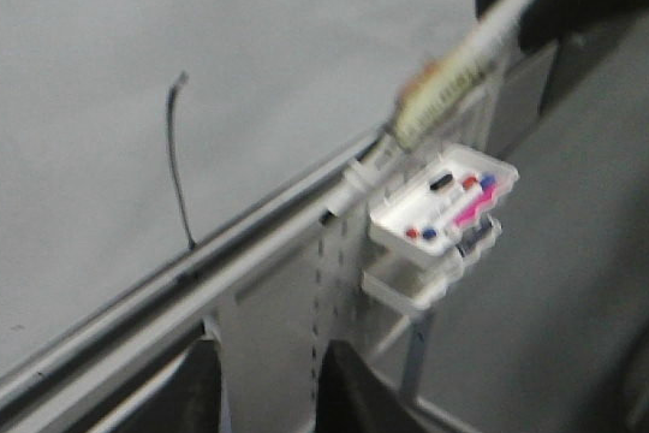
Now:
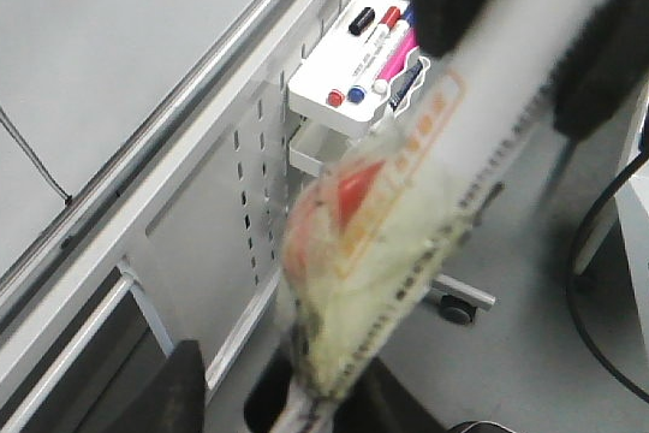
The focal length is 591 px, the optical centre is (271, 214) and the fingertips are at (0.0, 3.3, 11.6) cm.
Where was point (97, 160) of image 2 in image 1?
[219, 220]
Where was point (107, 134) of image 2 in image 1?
[231, 202]
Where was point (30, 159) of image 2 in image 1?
[179, 202]
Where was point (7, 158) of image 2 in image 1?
[166, 195]
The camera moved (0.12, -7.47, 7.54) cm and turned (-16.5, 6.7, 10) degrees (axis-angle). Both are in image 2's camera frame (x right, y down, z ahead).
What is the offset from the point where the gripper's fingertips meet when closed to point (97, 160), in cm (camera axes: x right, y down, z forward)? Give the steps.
In image 1: (219, 220)
Lens distortion: small
With the camera's turn undone = (219, 220) rotated by (16.5, -6.7, -10) degrees = (131, 61)
Parallax in y = 61 − 160 = -99 px
Pixels from centre = 61 − 214 = -153 px
Depth = (focal length × move down − pixels from centre × move ahead) ÷ parallax = (591 × (-7.47) − (-153) × 7.54) ÷ (-99) = (-4414.77 − (-1153.62)) ÷ (-99) = -3261.15 ÷ (-99) = 32.9 cm
Right of the camera = (x − centre x) × depth ÷ focal length = (97 − 271) × 32.9 ÷ 591 = -9.7 cm
Down from the camera = (y − centre y) × depth ÷ focal length = (160 − 214) × 32.9 ÷ 591 = -3.0 cm
Offset = (right, down, depth) − fingertips = (-9.7, -3.0, 32.9) − (0.0, 3.3, 11.6) = (-9.7, -6.3, 21.3) cm
Between the fingers? no
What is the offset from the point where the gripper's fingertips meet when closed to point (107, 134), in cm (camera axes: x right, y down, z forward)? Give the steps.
In image 1: (231, 202)
Lens distortion: small
With the camera's turn undone = (231, 202) rotated by (16.5, -6.7, -10) degrees = (140, 39)
Parallax in y = 39 − 134 = -95 px
Pixels from centre = 39 − 214 = -175 px
Depth = (focal length × move down − pixels from centre × move ahead) ÷ parallax = (591 × (-7.47) − (-175) × 7.54) ÷ (-95) = (-4414.77 − (-1319.5)) ÷ (-95) = -3095.27 ÷ (-95) = 32.6 cm
Right of the camera = (x − centre x) × depth ÷ focal length = (107 − 271) × 32.6 ÷ 591 = -9.0 cm
Down from the camera = (y − centre y) × depth ÷ focal length = (134 − 214) × 32.6 ÷ 591 = -4.4 cm
Offset = (right, down, depth) − fingertips = (-9.0, -4.4, 32.6) − (0.0, 3.3, 11.6) = (-9.0, -7.7, 21.0) cm
Between the fingers? no
